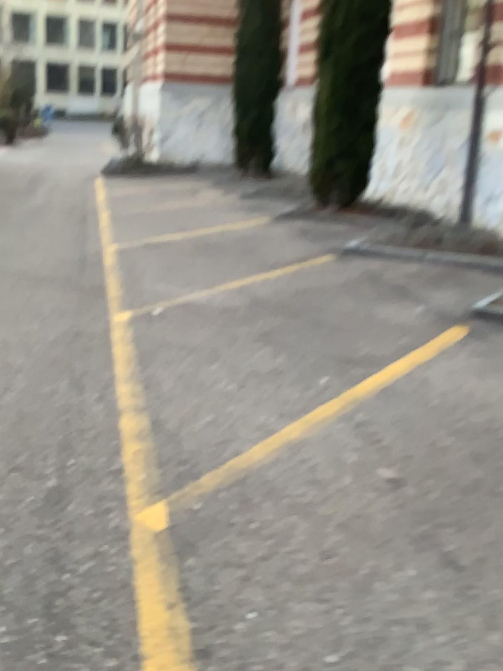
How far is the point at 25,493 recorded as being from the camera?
3.26 metres

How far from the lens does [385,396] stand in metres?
4.42

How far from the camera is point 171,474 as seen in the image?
11.4 ft

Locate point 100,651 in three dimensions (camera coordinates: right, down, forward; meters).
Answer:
(-0.44, 0.92, 2.35)

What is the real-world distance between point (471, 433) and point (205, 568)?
176cm

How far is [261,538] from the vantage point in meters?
2.99

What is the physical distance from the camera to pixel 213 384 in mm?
4584

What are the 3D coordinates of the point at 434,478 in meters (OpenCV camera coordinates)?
(0.80, 0.63, 3.52)

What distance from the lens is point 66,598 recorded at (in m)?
2.59

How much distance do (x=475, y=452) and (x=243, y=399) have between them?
1.27 metres

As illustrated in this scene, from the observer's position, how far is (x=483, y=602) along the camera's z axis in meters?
2.67

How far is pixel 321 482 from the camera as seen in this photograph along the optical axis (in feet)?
11.4

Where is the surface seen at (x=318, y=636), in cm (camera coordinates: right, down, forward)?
(20, 91, 246)

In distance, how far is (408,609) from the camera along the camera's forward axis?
261 centimetres
